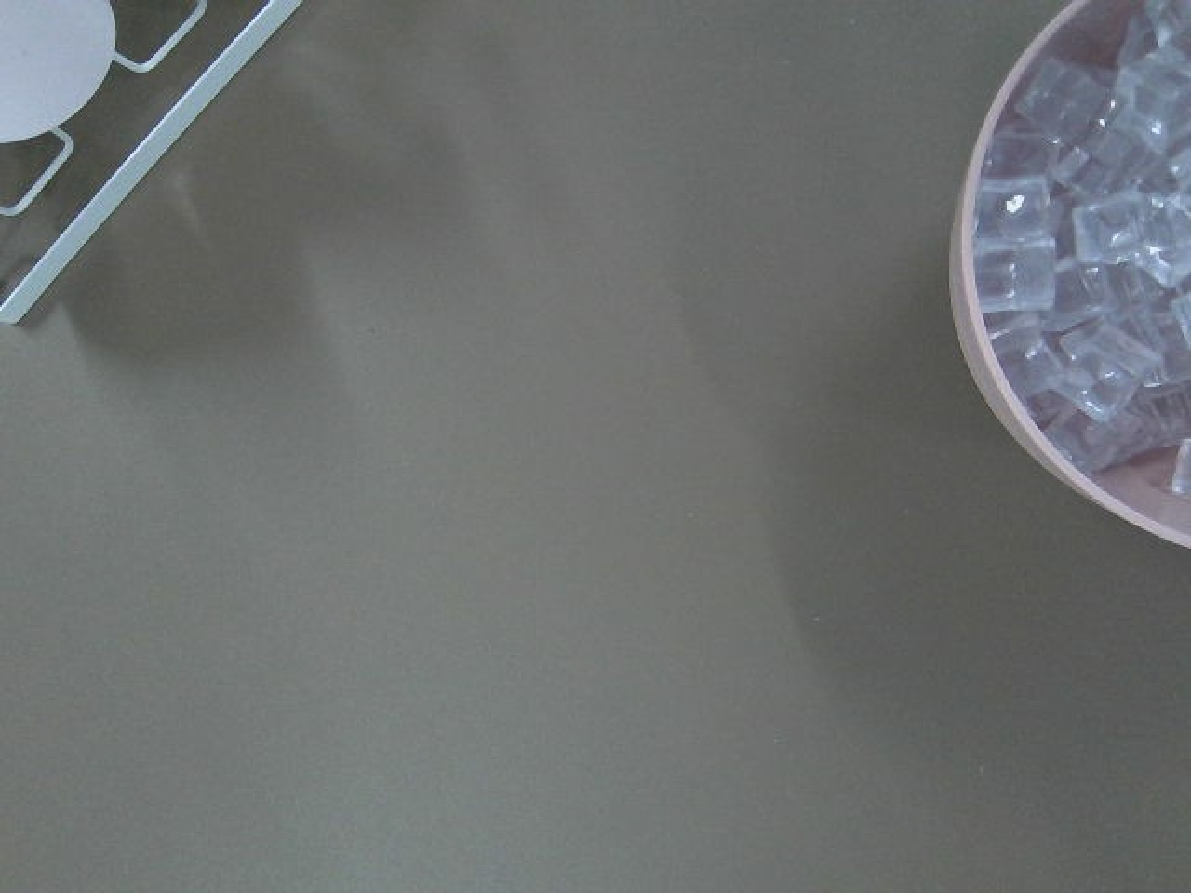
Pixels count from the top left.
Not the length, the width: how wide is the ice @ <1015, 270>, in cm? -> 3
